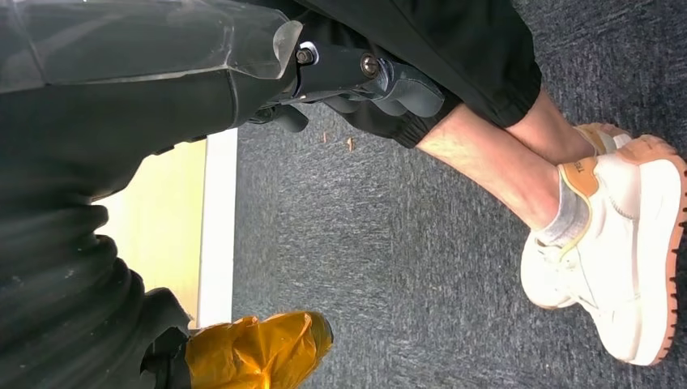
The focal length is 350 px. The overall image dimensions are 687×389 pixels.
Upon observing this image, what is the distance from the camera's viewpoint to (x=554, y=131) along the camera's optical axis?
401 mm

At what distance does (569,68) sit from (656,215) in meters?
0.29

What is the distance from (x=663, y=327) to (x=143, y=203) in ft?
4.85

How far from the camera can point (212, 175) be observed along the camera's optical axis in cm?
149.8

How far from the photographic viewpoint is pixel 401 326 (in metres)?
0.75

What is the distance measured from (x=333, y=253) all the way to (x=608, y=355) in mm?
615

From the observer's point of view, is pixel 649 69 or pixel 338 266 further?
pixel 338 266

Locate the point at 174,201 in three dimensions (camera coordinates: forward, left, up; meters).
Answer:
(1.414, 0.696, -0.015)

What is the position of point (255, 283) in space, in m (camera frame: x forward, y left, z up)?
(1.263, 0.327, -0.310)

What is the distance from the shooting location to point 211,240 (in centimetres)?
145.6

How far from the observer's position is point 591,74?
0.52m

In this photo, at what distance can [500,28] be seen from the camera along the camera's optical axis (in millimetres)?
324

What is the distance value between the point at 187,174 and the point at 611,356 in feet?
4.80

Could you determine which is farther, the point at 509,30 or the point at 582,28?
the point at 582,28

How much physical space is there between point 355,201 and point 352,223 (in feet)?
0.18

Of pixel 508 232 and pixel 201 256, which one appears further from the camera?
pixel 201 256

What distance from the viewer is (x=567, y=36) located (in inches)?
21.61

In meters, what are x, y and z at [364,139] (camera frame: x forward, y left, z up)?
(0.892, -0.047, 0.148)

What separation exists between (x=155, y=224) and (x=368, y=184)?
943mm

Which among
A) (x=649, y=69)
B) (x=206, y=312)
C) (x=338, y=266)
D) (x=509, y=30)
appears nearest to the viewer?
(x=509, y=30)

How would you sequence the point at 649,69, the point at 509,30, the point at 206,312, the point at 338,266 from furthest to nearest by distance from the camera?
the point at 206,312
the point at 338,266
the point at 649,69
the point at 509,30

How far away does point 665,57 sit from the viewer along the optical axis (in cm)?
46.0

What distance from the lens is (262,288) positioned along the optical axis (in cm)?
122.5
